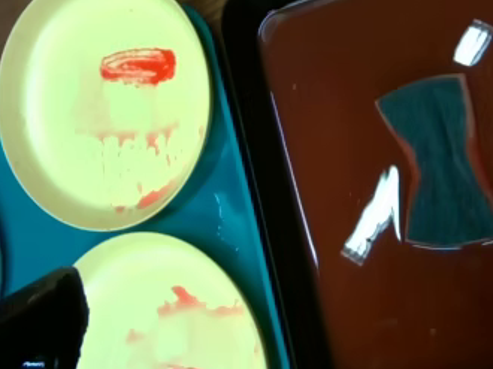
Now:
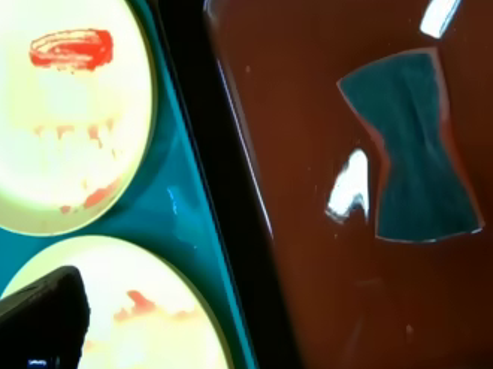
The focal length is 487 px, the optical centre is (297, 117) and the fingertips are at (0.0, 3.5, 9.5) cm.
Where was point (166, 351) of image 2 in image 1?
[205, 344]
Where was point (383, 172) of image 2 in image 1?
[413, 181]
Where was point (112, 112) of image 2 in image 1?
[170, 123]
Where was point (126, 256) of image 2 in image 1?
[172, 252]
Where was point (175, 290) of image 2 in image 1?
[217, 286]
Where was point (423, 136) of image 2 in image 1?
[451, 151]
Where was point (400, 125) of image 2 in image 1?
[431, 140]
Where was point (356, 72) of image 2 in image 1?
[393, 92]
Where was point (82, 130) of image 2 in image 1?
[142, 138]
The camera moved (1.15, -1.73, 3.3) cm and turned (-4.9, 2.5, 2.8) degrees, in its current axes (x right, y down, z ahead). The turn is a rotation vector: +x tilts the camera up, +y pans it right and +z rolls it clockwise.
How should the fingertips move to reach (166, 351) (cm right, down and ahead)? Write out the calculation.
In image 1: (205, 344)
Lens distortion: small
Corrected for the turn = (205, 344) rotated by (4.9, -2.5, -2.8) degrees = (196, 301)
Parallax in y = 301 - 351 = -50 px
Pixels from centre = 301 - 117 = 184 px
Depth = (focal length * move down - pixels from centre * move ahead) / parallax = (487 * (-1.73) - 184 * 3.3) / (-50) = (-842.51 - 607.2) / (-50) = -1449.71 / (-50) = 29.0 cm
Right of the camera ≈ -7.9 cm
Down from the camera ≈ 14.1 cm
From the fingertips = (right, down, depth) - fingertips = (-7.9, 14.1, 29.0) - (0.0, 3.5, 9.5) = (-7.9, 10.6, 19.5) cm
Would the fingertips close on that exact spot? no
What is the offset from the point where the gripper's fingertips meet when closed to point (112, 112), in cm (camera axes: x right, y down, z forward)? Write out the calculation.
In image 1: (170, 123)
Lens distortion: small
Corrected for the turn = (170, 123) rotated by (4.9, -2.5, -2.8) degrees = (146, 88)
Parallax in x = 146 - 112 = 34 px
Pixels from centre = 146 - 297 = -151 px
Depth = (focal length * move right - pixels from centre * move ahead) / parallax = (487 * 1.15 - (-151) * 3.3) / 34 = (560.05 - (-498.3)) / 34 = 1058.35 / 34 = 31.1 cm
Right of the camera = (x - centre x) * depth / focal length = (112 - 297) * 31.1 / 487 = -11.8 cm
Down from the camera = (y - centre y) * depth / focal length = (112 - 117) * 31.1 / 487 = -0.3 cm
From the fingertips = (right, down, depth) - fingertips = (-11.8, -0.3, 31.1) - (0.0, 3.5, 9.5) = (-11.8, -3.8, 21.6) cm
Would the fingertips close on that exact spot? no
